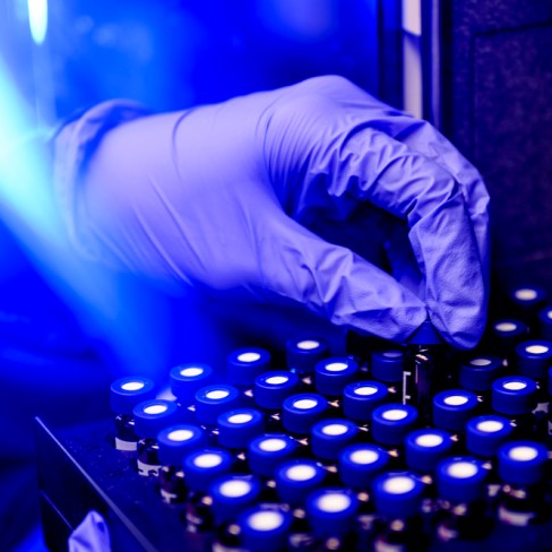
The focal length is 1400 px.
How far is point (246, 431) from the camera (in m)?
0.341
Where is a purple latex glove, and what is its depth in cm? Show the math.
Position in the image: (277, 204)
Opposite edges: (59, 158), (486, 242)
Size in the image = sqrt((486 - 59)^2 + (242 - 158)^2) = 435 px
Actual size ≈ 12.8 cm
Depth = focal length * actual size / size in the image = 1400 * 12.8 / 435 = 41.2 cm
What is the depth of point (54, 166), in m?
0.482
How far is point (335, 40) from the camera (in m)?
0.435
